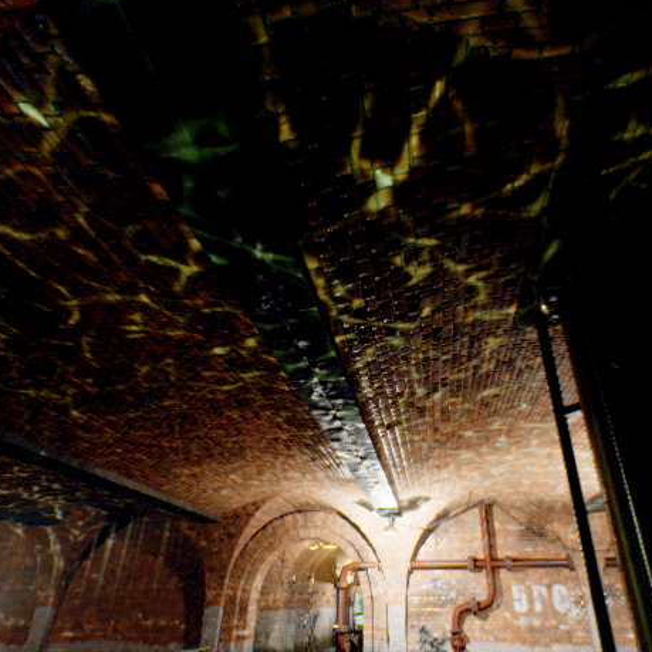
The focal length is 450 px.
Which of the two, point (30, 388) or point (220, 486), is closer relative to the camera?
point (30, 388)

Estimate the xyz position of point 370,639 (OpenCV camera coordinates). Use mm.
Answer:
(1153, 8186, 11212)

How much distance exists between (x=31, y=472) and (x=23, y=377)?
5.73 meters

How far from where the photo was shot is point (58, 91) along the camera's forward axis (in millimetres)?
2493

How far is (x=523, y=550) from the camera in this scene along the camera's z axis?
11398 millimetres

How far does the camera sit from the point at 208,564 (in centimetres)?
1278

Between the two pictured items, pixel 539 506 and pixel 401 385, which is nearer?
pixel 401 385

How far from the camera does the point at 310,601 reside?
20344 mm

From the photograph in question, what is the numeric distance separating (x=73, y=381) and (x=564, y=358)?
19.6 ft

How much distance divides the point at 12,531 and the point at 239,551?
7.61 m

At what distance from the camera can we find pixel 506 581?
11.1m

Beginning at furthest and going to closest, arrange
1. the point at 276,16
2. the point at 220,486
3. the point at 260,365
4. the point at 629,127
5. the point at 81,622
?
the point at 81,622, the point at 220,486, the point at 260,365, the point at 629,127, the point at 276,16

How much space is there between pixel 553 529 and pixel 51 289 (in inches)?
475

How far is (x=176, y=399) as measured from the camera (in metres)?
6.48

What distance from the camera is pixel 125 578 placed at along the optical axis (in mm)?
13459

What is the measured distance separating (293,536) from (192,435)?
22.7 ft

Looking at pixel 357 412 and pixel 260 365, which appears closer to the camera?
pixel 260 365

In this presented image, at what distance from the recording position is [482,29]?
2.17 meters

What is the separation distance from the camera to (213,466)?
9322mm

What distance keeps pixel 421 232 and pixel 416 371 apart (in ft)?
7.12

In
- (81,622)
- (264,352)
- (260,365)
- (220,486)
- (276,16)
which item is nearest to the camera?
(276,16)

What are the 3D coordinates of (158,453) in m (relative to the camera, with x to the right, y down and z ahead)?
(-2.95, 2.32, 8.37)

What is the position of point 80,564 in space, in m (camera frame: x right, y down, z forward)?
(-7.25, 7.18, 13.99)
